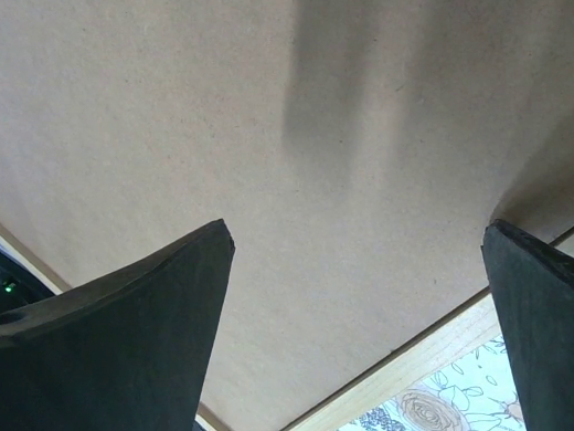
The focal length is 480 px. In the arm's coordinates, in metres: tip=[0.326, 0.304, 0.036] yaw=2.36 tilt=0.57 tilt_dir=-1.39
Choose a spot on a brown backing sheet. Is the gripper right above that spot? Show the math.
Brown backing sheet: at (305, 69)
Spot straight below the gripper: (394, 185)
Gap right in the image ~ -0.034 m
Gap up in the image ~ 0.037 m
Image right, in the arm's axes = (cos(yaw), sin(yaw)) = (cos(2.36), sin(2.36)) = (-0.710, 0.704)
Image up, in the arm's axes = (-sin(yaw), cos(yaw)) = (-0.704, -0.710)
Move = gap right * image right + gap up * image up = -0.034 * (-0.710, 0.704) + 0.037 * (-0.704, -0.710) = (-0.002, -0.050) m
Goal = tip + move = (0.326, 0.304) + (-0.002, -0.050) = (0.324, 0.254) m
Length of the move = sqrt((-0.002)**2 + (-0.050)**2) = 0.050 m
Lined up (within 0.02 m)? 0.050 >= 0.02, so no
